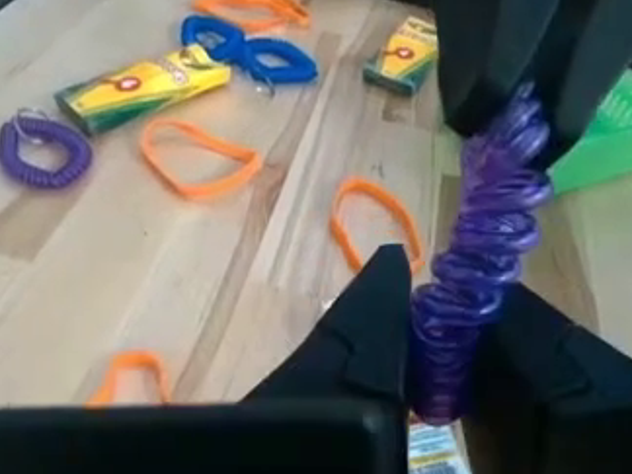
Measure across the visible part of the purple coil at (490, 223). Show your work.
Real span ~ 4.4 cm
Opposite edges: (424, 419), (534, 94)
Span in pixels = sqrt((534 - 424)**2 + (419 - 94)**2) = 343 px
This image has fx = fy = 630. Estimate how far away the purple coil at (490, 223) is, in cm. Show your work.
Distance from the camera = focal length * real span / span in pixels = 630 * 4.4 / 343 = 8.1 cm
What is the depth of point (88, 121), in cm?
34.5
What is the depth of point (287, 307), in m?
0.290
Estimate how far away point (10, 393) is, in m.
0.236
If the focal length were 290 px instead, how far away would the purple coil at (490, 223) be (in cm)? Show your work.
Distance from the camera = focal length * real span / span in pixels = 290 * 4.4 / 343 = 3.7 cm
